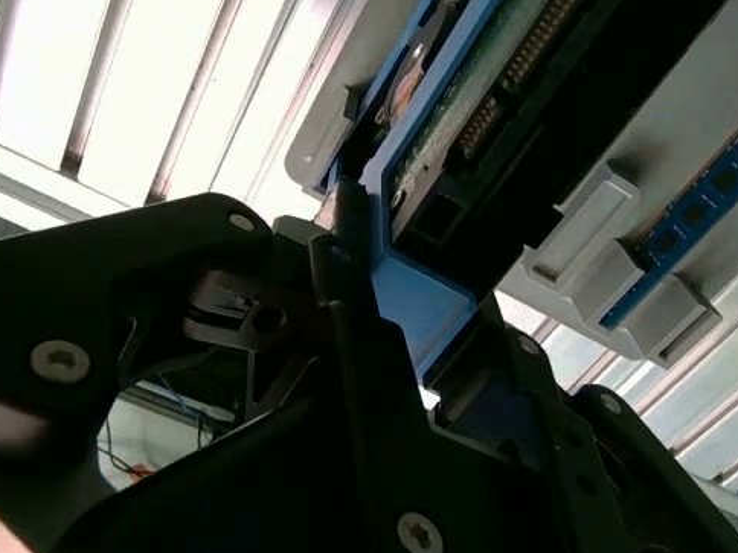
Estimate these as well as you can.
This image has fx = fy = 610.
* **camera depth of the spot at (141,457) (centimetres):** 134.6
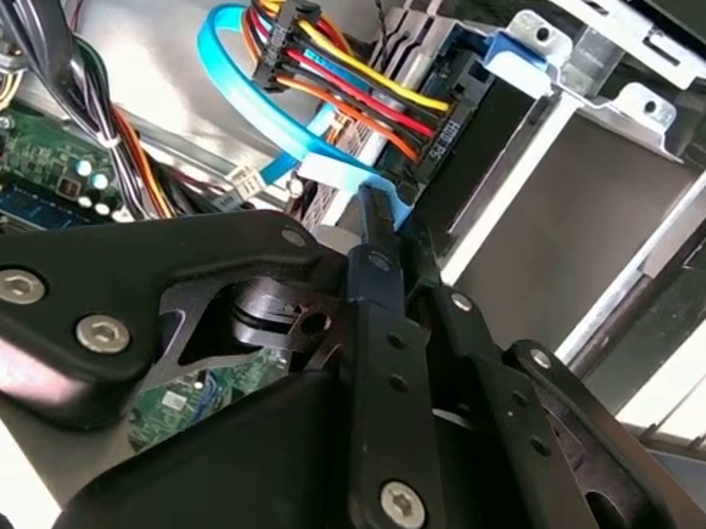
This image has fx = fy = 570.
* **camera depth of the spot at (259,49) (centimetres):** 15.3
